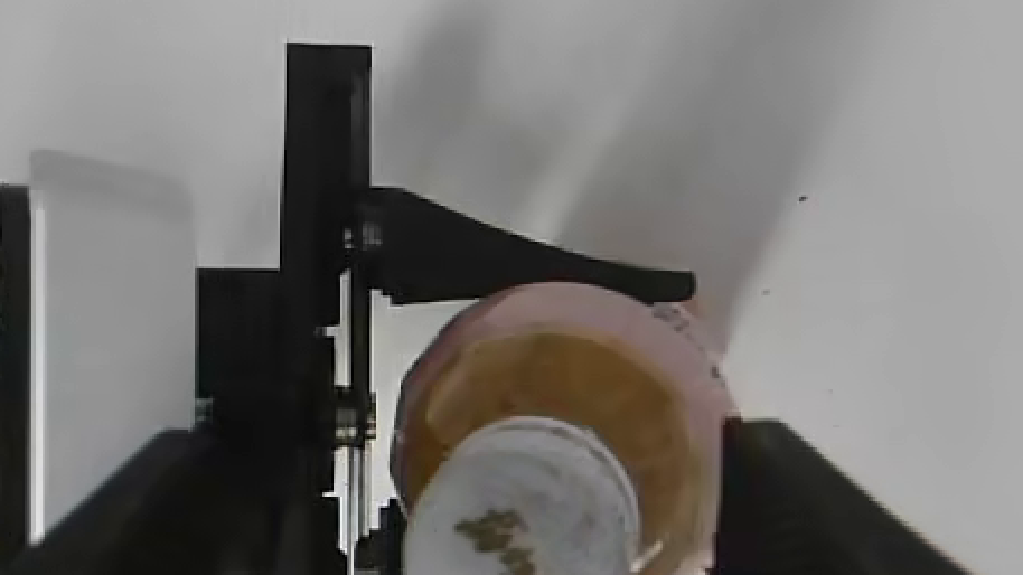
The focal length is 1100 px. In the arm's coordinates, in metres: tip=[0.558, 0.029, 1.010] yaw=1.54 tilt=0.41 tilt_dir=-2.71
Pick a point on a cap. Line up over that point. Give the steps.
Cap: pixel (520, 549)
Going straight down, the gripper lands at: (469, 507)
Offset right in the image: about 0.006 m
Offset up in the image: about -0.002 m
Image right, in the arm's axes = (cos(yaw), sin(yaw)) = (cos(1.54), sin(1.54)) = (0.031, 1.000)
Image up, in the arm's axes = (-sin(yaw), cos(yaw)) = (-1.000, 0.031)
Move = offset right * image right + offset up * image up = 0.006 * (0.031, 1.000) + (-0.002) * (-1.000, 0.031) = (0.002, 0.006) m
Goal = tip + move = (0.558, 0.029) + (0.002, 0.006) = (0.560, 0.035) m
Distance to move = sqrt(0.002^2 + 0.006^2) = 0.006 m
Lined up to begin with (within 0.02 m)? 0.006 < 0.02, so yes
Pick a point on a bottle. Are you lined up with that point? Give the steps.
Bottle: pixel (562, 388)
Going straight down, the gripper lands at: (469, 507)
Offset right in the image: about 0.008 m
Offset up in the image: about 0.009 m
Image right, in the arm's axes = (cos(yaw), sin(yaw)) = (cos(1.54), sin(1.54)) = (0.031, 1.000)
Image up, in the arm's axes = (-sin(yaw), cos(yaw)) = (-1.000, 0.031)
Move = offset right * image right + offset up * image up = 0.008 * (0.031, 1.000) + 0.009 * (-1.000, 0.031) = (-0.009, 0.008) m
Goal = tip + move = (0.558, 0.029) + (-0.009, 0.008) = (0.549, 0.037) m
Distance to move = sqrt((-0.009)^2 + 0.008^2) = 0.012 m
Lined up (within 0.02 m)? 0.012 < 0.02, so yes
